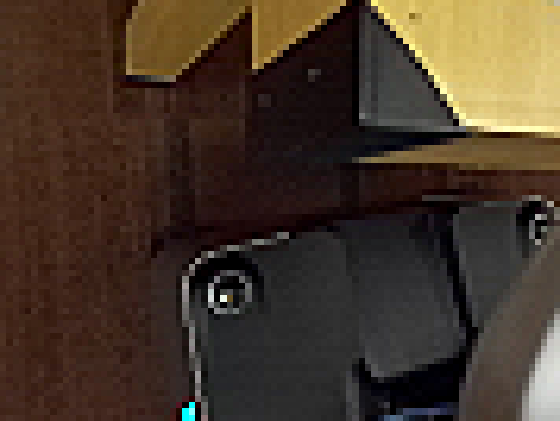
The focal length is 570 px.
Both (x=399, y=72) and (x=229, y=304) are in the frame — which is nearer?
(x=399, y=72)

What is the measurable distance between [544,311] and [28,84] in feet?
3.125

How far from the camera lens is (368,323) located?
0.838 m

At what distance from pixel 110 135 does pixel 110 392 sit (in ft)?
1.356

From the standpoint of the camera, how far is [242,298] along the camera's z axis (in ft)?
2.418

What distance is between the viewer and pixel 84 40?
95.8cm

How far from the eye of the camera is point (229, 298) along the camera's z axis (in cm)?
72.8

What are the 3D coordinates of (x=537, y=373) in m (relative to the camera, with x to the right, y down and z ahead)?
(0.052, 0.033, 0.111)

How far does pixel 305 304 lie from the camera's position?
30.31 inches

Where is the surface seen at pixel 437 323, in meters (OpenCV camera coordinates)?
(0.242, 0.174, 0.856)

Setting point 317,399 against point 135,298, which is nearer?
point 317,399

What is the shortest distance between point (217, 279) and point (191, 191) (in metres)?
0.322

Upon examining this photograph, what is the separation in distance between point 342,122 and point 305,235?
52.4cm

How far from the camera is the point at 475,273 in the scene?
86.6 cm

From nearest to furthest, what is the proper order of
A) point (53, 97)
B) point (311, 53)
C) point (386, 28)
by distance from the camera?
1. point (386, 28)
2. point (311, 53)
3. point (53, 97)

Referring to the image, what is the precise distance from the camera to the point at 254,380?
733 millimetres

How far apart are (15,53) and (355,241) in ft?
1.947

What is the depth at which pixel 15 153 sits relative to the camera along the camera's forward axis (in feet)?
3.043

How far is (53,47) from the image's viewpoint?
0.944m

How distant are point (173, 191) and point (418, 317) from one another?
458 millimetres

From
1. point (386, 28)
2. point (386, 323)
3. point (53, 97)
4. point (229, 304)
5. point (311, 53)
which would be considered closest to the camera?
point (386, 28)

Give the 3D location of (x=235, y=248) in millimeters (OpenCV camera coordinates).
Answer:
(-54, 48, 750)
